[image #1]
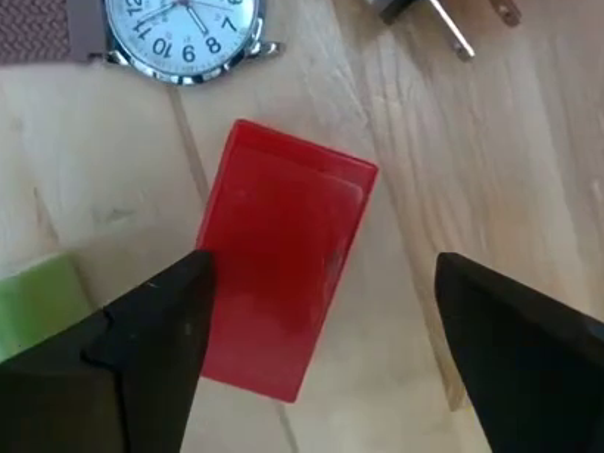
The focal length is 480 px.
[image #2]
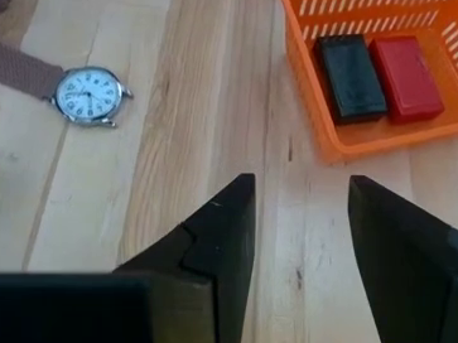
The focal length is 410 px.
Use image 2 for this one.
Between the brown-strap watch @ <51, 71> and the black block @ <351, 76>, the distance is 19.3 centimeters.
